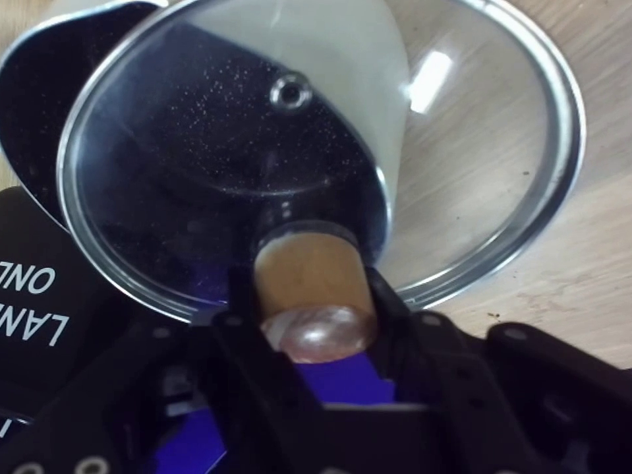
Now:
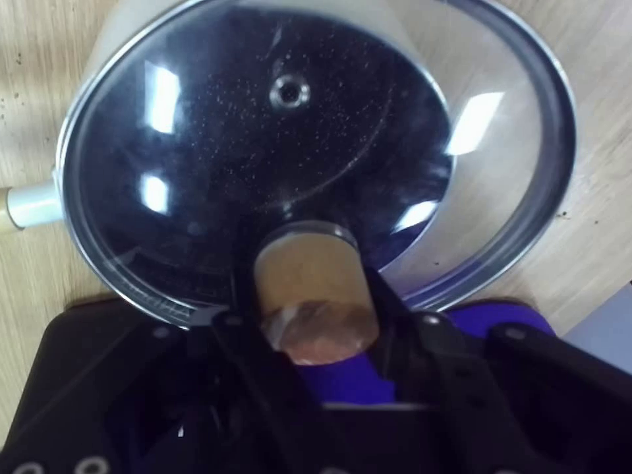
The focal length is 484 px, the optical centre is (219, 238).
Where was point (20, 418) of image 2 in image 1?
out of view
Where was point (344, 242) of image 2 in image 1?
moved
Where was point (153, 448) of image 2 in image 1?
on the gripper
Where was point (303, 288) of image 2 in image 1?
moved
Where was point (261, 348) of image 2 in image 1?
on the gripper
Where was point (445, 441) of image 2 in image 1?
on the gripper
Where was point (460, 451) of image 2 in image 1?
on the gripper
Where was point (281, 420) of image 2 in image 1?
on the gripper
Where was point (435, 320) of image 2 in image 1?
on the gripper
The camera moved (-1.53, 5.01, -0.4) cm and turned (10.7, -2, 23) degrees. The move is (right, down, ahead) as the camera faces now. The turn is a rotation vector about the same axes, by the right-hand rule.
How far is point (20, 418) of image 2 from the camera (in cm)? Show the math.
Same point in image 1: out of view, so can't triangulate
Depth by eye ≈ 31.9 cm
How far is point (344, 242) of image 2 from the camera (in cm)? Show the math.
Same point in image 1: it moved, so can't triangulate
Depth by eye ≈ 16.6 cm
